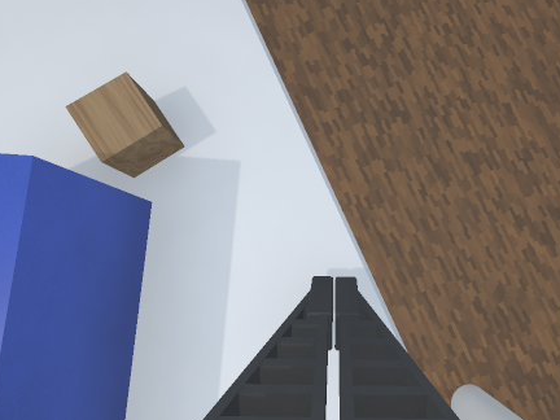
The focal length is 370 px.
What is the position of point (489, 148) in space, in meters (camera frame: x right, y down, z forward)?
(0.541, -0.160, 0.886)

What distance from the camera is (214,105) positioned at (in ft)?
0.56

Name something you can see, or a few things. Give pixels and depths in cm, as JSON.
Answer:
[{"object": "block", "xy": [125, 126], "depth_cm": 14.6}]

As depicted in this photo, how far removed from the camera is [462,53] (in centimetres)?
92.8

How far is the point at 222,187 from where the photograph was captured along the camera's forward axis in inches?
6.50

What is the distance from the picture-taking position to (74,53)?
0.18 metres

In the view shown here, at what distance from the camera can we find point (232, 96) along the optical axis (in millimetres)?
171

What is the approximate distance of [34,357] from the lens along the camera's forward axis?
0.343 feet

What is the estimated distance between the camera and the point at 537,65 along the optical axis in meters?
0.91

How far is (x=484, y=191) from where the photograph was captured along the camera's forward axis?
87.2 centimetres
